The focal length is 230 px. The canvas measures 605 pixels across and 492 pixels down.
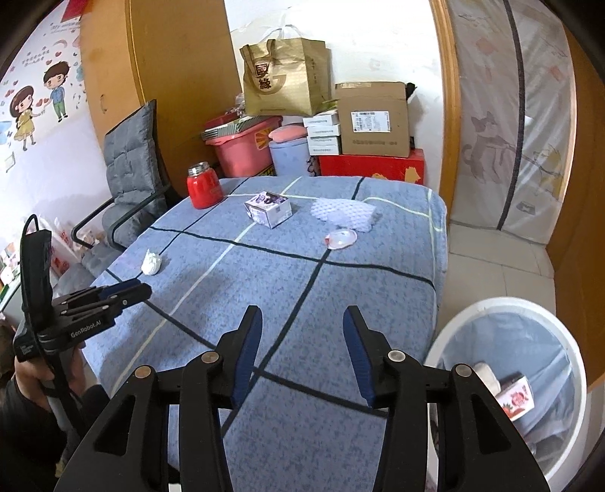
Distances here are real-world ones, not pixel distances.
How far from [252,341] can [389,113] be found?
788mm

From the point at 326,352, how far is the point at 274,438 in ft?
0.312

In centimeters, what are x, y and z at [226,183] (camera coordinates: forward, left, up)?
(62.6, 21.4, 20.5)

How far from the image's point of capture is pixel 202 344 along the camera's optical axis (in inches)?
9.03

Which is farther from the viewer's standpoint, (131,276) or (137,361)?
(131,276)

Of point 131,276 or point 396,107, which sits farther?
point 396,107

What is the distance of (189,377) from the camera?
6.3 centimetres

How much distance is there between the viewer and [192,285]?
310mm

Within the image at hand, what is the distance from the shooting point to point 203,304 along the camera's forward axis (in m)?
0.278

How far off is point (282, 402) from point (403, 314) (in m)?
0.147

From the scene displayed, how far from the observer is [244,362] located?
82mm

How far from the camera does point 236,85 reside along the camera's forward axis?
2.995ft

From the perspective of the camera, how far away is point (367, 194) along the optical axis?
42.3 cm

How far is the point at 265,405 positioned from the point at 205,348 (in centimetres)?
9.6

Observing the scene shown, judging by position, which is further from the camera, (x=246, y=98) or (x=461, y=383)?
(x=246, y=98)

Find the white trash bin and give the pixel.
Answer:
(537, 314)

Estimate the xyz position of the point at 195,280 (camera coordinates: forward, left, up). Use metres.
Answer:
(0.318, 0.155, -0.038)

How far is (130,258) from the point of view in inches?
16.10
